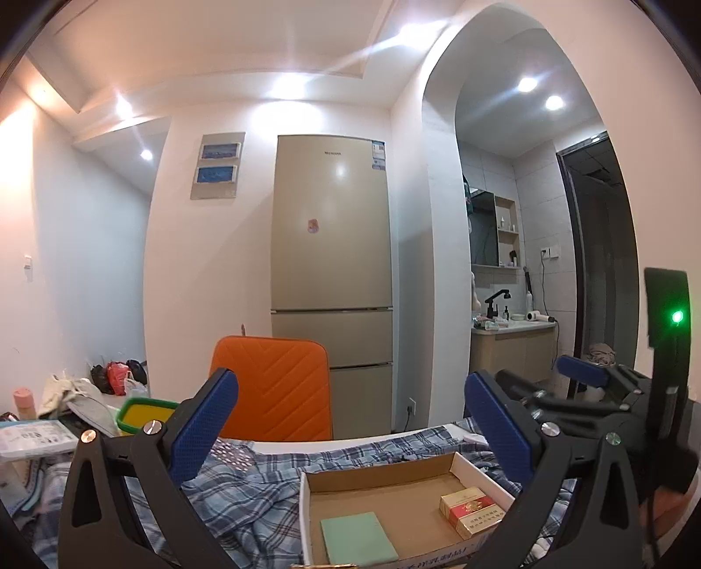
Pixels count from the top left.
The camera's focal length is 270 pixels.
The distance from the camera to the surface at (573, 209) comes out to 1.44m.
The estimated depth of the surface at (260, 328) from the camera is 1.53m.
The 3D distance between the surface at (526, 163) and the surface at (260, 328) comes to 2.56m.
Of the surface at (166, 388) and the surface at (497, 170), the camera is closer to the surface at (166, 388).
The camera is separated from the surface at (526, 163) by 1.83m.
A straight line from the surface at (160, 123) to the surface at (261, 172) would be 1.12m long.
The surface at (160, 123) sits 1.43m from the camera.
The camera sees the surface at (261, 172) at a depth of 1.54m.
